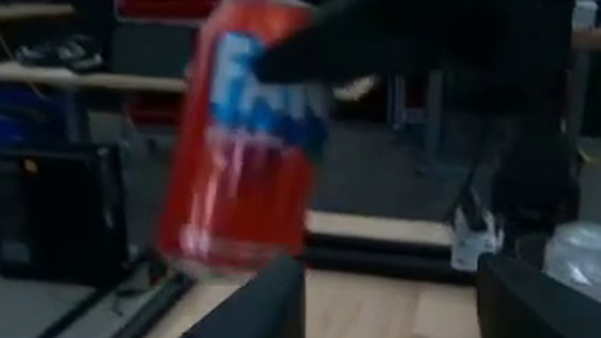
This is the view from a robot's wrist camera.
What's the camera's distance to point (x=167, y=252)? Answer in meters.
0.30 m
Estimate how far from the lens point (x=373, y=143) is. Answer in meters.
4.24 m
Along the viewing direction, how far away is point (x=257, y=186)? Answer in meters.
0.29 m
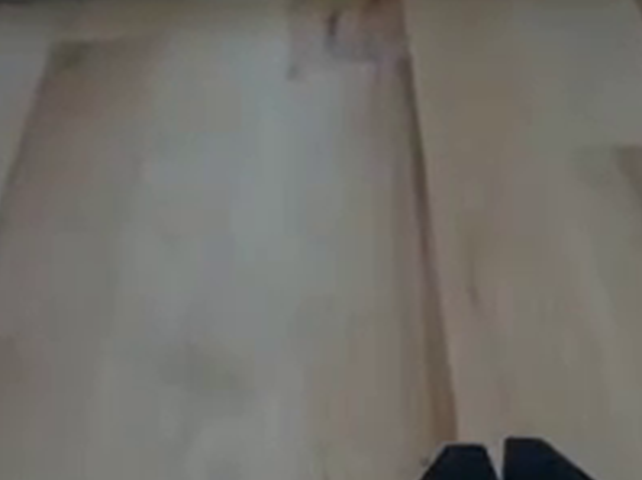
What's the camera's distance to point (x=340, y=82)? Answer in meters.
0.39 m
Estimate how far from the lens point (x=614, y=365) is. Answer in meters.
0.27 m
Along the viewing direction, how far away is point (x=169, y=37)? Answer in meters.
0.42 m
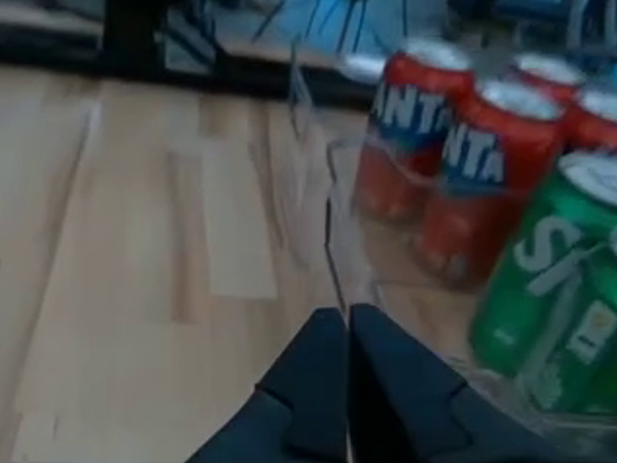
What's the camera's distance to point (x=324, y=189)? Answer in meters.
0.51 m
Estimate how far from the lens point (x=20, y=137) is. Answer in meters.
0.47 m
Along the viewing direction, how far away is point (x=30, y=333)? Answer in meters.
0.32 m
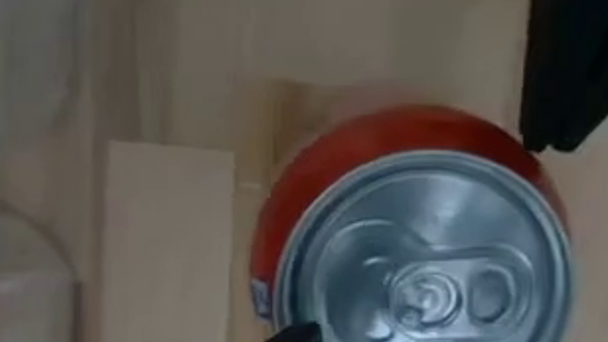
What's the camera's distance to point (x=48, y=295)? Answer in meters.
0.24 m
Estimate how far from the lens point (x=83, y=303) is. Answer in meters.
0.24 m
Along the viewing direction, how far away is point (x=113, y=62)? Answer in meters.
0.23 m
